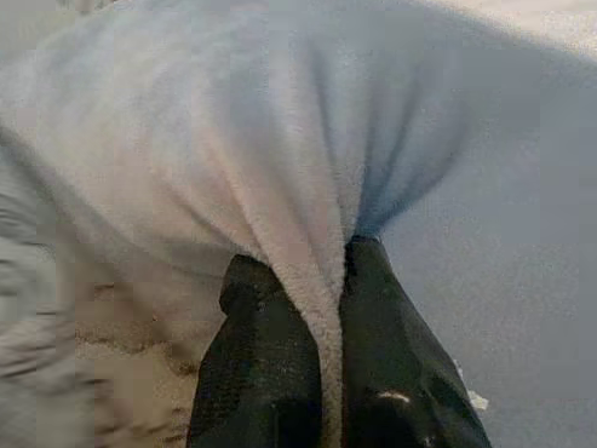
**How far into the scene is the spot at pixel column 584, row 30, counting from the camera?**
Close to 41.6 cm.

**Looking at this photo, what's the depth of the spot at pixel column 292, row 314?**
Around 7.0 cm.

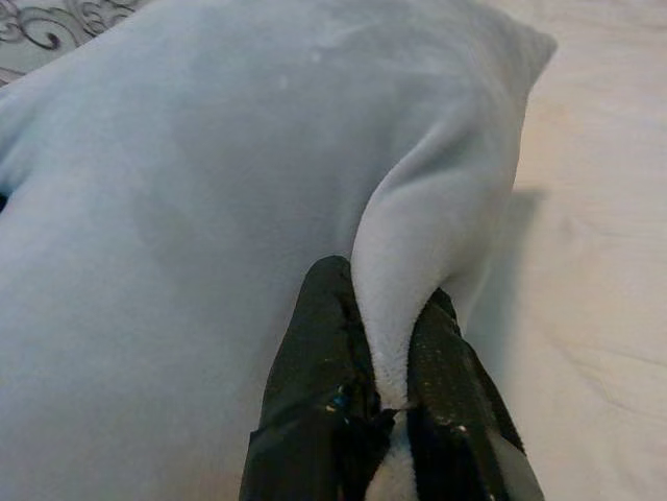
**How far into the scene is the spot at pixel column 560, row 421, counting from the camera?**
Close to 22.5 cm.

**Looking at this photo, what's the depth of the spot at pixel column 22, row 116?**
Around 12.4 cm.

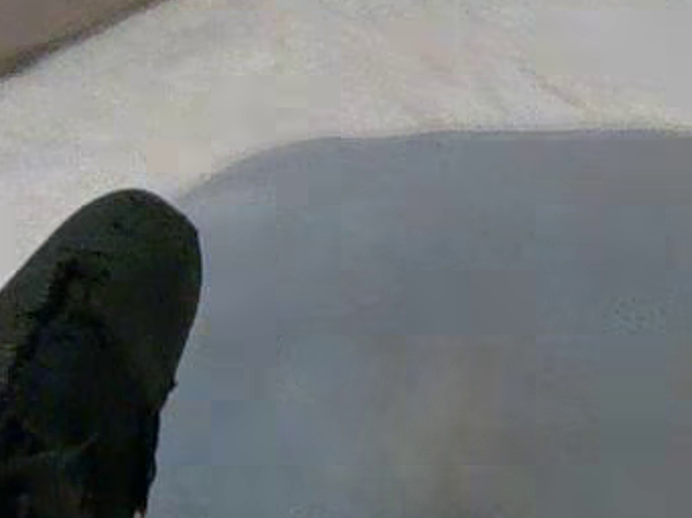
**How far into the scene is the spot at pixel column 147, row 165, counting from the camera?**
Close to 62.4 cm.

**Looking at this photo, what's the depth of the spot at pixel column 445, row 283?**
Around 21.3 cm.

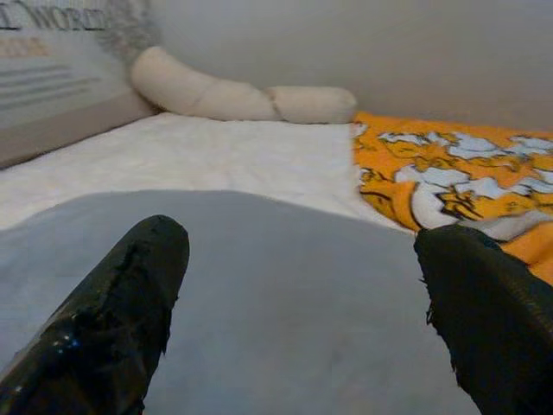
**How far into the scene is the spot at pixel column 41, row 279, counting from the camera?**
Close to 20.8 cm.

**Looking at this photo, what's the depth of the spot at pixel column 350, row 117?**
Around 111.0 cm.

